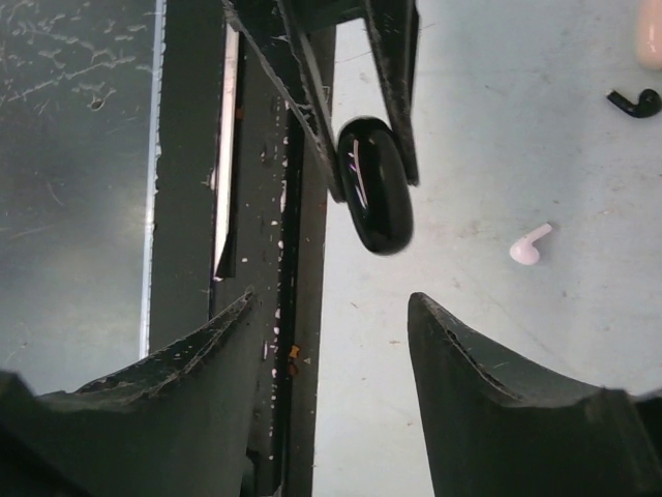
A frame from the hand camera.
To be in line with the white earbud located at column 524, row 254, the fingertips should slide 12.3 centimetres to the right.
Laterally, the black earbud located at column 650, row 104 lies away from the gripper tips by 19.2 centimetres to the right.
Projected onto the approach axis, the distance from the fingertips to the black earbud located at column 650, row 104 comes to 15.7 centimetres.
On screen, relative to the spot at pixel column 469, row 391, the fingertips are higher.
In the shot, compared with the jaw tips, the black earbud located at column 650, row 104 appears higher.
